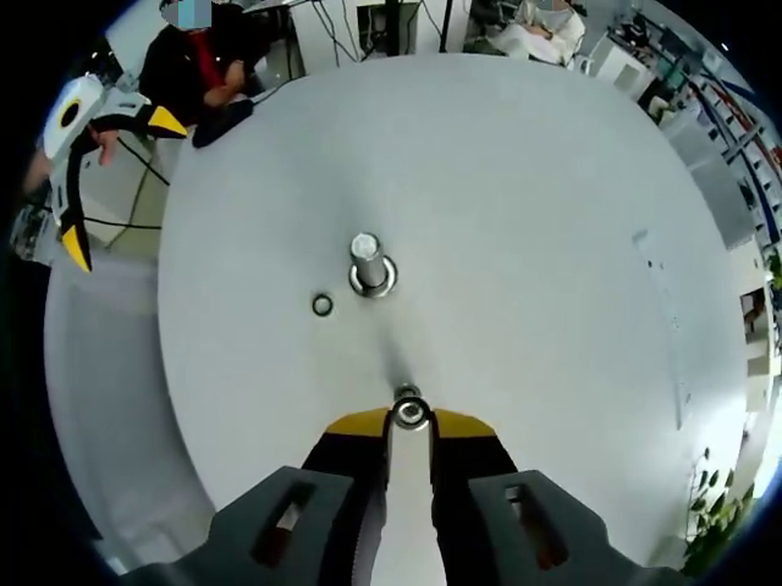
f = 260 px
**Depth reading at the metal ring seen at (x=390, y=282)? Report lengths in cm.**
18.9 centimeters

